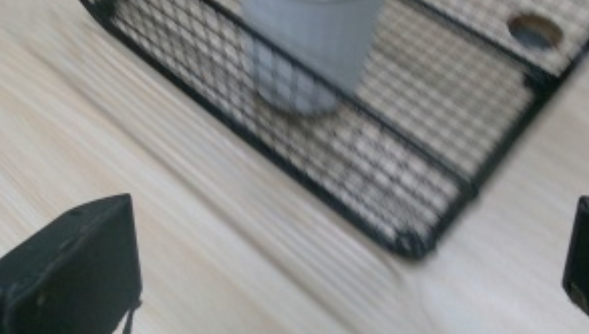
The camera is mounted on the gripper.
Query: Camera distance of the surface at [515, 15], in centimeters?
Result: 38.2 cm.
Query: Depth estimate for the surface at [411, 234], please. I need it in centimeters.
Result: 25.9 cm.
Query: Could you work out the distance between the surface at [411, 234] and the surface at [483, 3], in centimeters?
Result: 24.9 cm.
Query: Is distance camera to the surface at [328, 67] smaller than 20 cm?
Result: No.
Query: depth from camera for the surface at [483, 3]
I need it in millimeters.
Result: 389 mm.
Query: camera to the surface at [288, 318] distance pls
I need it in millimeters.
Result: 239 mm.
